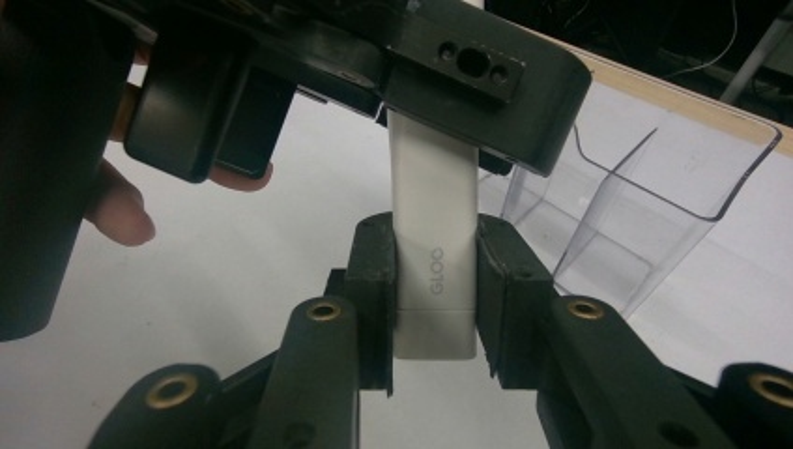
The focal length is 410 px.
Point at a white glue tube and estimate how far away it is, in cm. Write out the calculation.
Pixel: (432, 161)
Edge pixels: (395, 235), (473, 233)
Span in pixels = √((473 − 395)² + (235 − 233)²) = 78 px
Real span ≈ 1.8 cm
Distance from the camera = focal length × real span ÷ span in pixels = 410 × 1.8 ÷ 78 = 9.5 cm
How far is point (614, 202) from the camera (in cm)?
17.6
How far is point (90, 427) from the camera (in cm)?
17.8
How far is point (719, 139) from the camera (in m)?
0.19
